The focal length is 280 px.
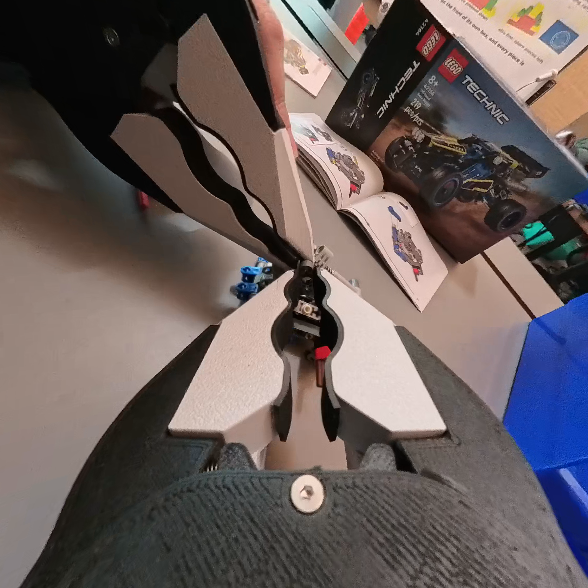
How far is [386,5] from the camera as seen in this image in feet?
1.224

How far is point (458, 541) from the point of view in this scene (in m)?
0.042

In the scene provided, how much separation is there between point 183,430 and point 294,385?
0.116 meters

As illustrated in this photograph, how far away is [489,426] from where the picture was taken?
6.2cm

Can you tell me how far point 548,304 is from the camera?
1.503 feet

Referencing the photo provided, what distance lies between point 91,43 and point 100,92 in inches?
0.58

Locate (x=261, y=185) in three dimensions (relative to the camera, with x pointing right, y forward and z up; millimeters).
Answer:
(-14, 125, 47)

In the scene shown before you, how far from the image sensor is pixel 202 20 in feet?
0.323

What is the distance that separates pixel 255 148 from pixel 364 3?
1.562 feet

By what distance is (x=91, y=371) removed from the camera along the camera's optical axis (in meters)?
0.133

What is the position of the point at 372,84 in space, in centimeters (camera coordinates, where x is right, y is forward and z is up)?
(8.8, 31.0, 23.0)

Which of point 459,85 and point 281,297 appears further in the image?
point 459,85

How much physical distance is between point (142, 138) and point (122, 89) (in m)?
0.017

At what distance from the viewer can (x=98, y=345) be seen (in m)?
0.139

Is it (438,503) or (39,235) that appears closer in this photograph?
(438,503)

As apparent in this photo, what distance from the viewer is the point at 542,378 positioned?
0.263 m

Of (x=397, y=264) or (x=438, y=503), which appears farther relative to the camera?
(x=397, y=264)
